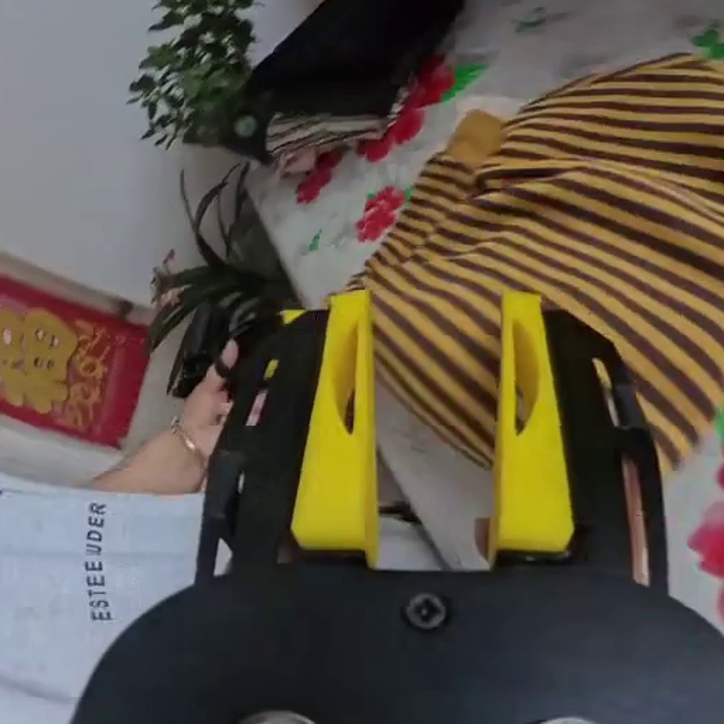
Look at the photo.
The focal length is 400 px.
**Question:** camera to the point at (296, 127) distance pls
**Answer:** 71.4 cm

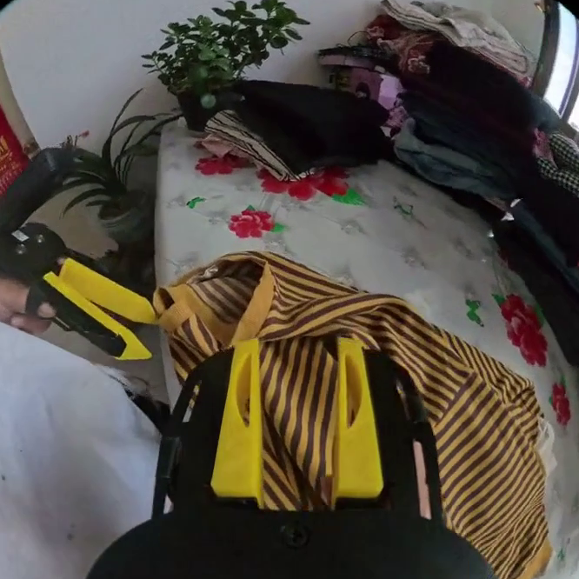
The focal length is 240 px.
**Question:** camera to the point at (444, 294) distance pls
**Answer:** 41.8 cm

